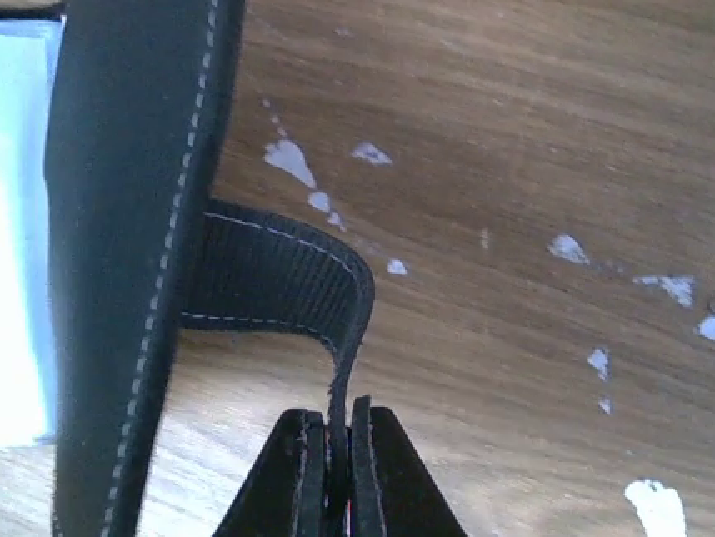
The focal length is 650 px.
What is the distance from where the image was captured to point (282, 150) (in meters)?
0.15

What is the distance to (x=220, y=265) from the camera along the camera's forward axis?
0.14m

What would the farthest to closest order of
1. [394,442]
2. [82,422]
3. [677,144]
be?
[677,144], [82,422], [394,442]

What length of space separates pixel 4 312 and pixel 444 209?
0.327ft

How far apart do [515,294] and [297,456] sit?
0.08 meters

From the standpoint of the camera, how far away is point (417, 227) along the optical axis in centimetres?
15.0

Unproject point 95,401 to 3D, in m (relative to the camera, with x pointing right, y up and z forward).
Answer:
(-0.040, -0.020, 0.101)

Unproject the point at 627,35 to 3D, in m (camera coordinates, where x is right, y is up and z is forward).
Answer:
(0.061, 0.053, 0.146)

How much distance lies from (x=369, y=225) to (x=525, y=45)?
5.5 cm

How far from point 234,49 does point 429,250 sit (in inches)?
2.88

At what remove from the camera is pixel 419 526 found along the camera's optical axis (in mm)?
64

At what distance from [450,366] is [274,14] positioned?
0.09 meters

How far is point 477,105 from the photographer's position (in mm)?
148

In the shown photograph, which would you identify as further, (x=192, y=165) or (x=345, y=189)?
(x=345, y=189)

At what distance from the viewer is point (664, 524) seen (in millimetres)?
149

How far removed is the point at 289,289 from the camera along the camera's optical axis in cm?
13.5

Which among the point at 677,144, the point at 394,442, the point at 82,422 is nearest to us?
the point at 394,442

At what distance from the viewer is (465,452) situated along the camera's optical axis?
15.1cm

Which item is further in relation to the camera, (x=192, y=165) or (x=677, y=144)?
(x=677, y=144)

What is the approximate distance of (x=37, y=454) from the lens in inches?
6.18

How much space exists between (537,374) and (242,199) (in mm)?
78

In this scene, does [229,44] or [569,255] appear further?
[569,255]

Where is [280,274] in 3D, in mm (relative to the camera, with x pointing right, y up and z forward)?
(-16, -1, 135)
